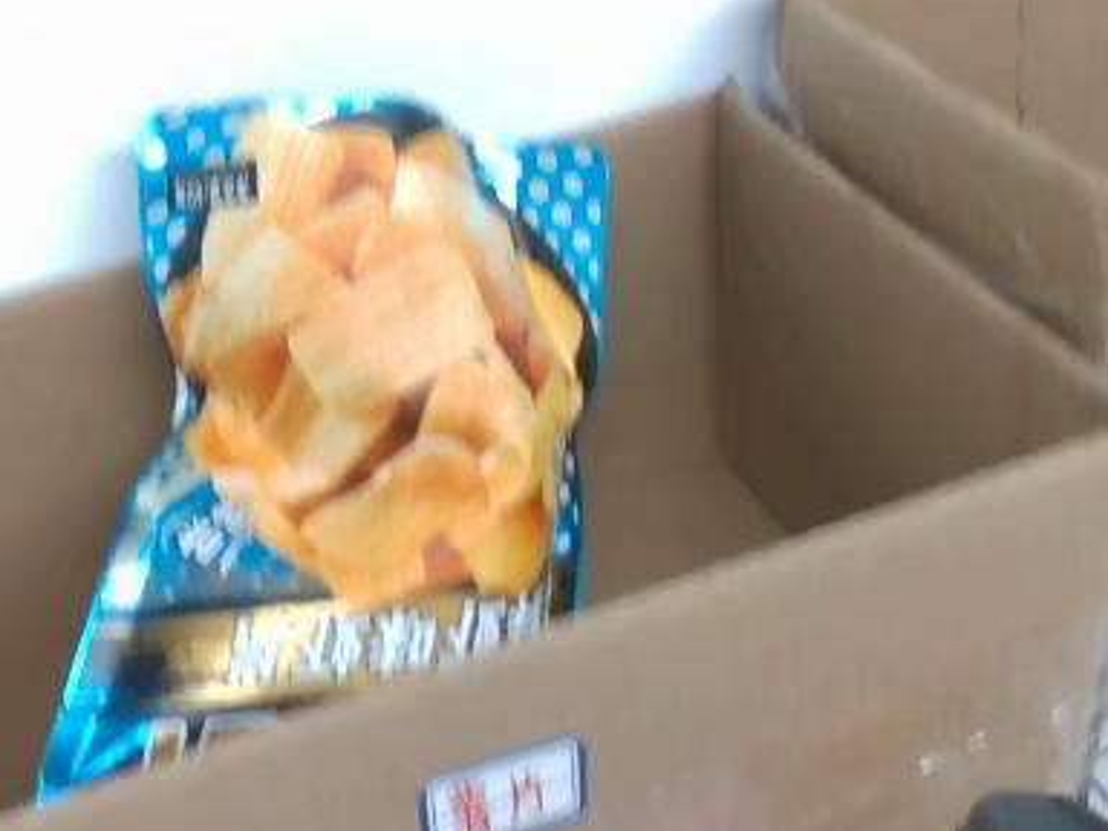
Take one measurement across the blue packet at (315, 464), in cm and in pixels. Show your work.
Physical size: about 12.2 cm
Endpoints: (164, 441), (581, 506)
Size in pixels = sqrt((581 - 164)^2 + (506 - 441)^2) = 422 px
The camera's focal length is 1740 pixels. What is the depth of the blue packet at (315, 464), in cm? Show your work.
Depth = focal length * physical size / size in pixels = 1740 * 12.2 / 422 = 50.3 cm
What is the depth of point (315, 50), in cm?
50.6
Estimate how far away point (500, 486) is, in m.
0.480
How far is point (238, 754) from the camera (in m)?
0.343
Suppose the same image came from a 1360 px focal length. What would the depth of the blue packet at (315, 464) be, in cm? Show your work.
Depth = focal length * physical size / size in pixels = 1360 * 12.2 / 422 = 39.3 cm
